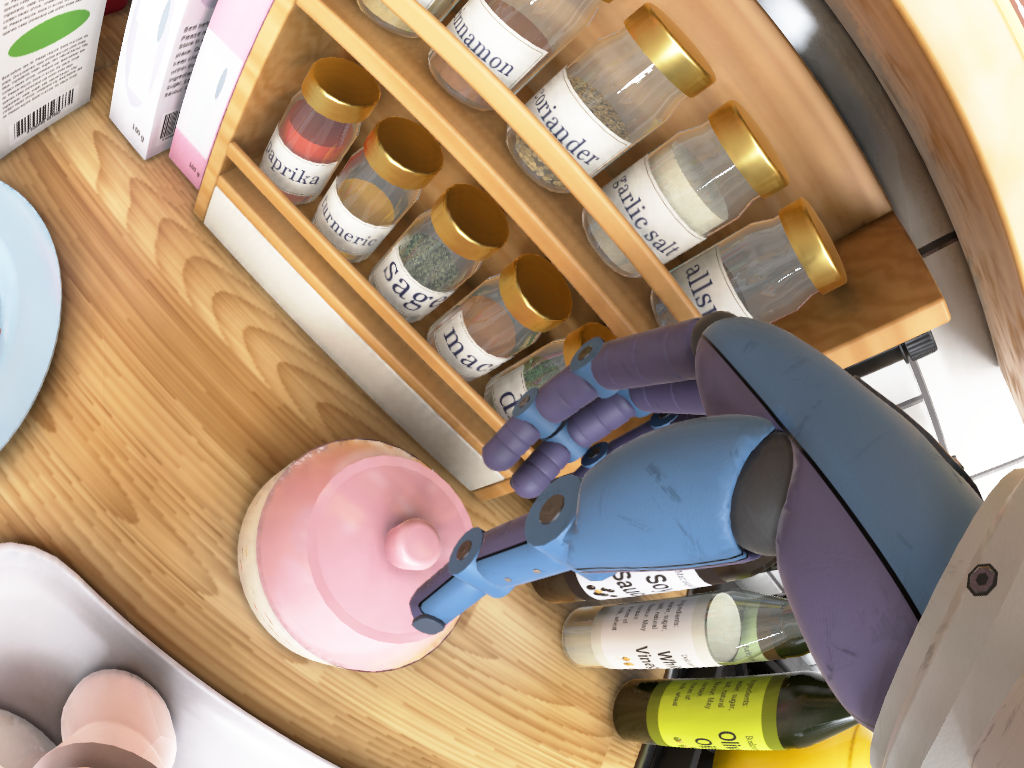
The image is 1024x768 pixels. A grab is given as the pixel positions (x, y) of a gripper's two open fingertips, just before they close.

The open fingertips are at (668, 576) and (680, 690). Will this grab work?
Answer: No

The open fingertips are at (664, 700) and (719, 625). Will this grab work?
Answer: No

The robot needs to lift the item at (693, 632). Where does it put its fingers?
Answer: [[669, 686], [696, 582]]

